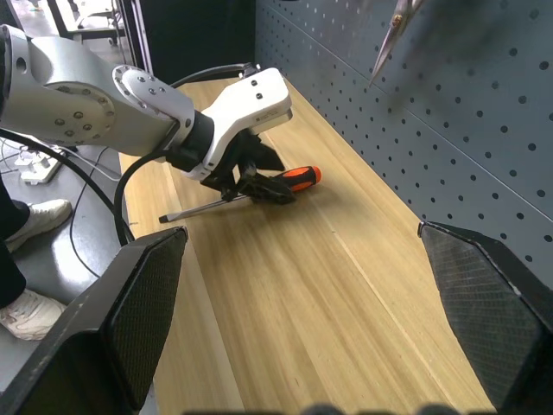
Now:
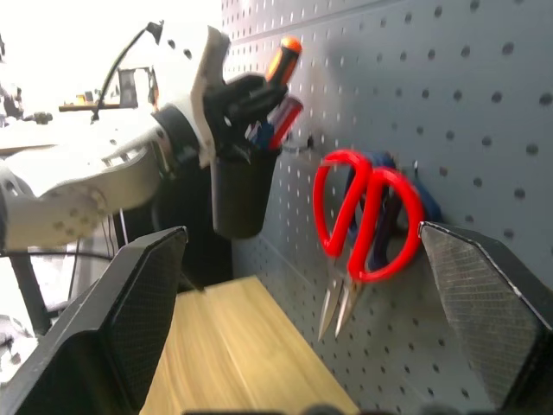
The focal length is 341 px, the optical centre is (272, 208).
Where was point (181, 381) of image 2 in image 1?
hidden
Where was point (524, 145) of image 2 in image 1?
out of view
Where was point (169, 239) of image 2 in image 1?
on the gripper
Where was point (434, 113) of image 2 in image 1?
out of view
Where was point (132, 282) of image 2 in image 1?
on the gripper
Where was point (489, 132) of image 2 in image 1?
out of view
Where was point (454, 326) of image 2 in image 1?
on the gripper
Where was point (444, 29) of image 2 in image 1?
out of view
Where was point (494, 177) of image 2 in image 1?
out of view
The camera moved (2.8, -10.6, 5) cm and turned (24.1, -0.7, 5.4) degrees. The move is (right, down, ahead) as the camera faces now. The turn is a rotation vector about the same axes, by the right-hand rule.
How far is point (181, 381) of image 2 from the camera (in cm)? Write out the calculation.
Match in image 1: hidden, so can't triangulate
Estimated depth ≈ 40.7 cm
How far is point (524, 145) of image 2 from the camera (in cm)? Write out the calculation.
Match in image 1: out of view, so can't triangulate
Estimated depth ≈ 16.8 cm
